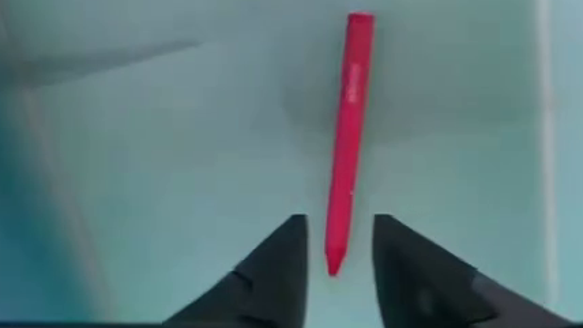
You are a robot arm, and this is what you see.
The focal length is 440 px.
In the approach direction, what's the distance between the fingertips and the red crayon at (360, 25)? About 3.8 centimeters.
